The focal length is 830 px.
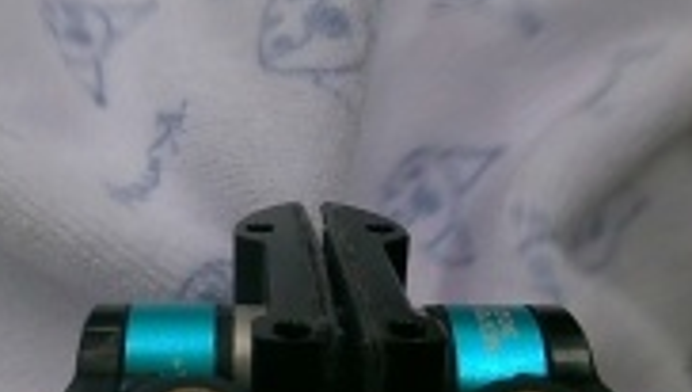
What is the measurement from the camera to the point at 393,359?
79mm

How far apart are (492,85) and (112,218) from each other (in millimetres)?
87

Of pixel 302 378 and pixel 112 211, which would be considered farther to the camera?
pixel 112 211

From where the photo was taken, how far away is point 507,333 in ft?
0.283

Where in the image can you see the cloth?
(188,28)

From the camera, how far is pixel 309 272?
0.311ft

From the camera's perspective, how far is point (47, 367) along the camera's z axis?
13.2 centimetres

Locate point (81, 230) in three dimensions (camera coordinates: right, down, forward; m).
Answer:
(-0.044, 0.006, 0.132)

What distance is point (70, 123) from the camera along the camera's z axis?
0.513 feet

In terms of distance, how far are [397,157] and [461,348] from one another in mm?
90

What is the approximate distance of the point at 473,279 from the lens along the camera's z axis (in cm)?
15.7

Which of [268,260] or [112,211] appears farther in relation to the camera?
[112,211]

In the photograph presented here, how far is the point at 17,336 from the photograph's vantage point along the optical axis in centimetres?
13.4

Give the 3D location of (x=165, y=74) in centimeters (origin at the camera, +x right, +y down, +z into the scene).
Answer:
(-3.7, -2.4, 16.4)

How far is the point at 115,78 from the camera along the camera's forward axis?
0.539ft

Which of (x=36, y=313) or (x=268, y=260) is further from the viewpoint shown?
(x=36, y=313)

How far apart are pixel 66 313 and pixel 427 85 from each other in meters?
0.088

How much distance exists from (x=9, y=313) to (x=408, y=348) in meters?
0.085
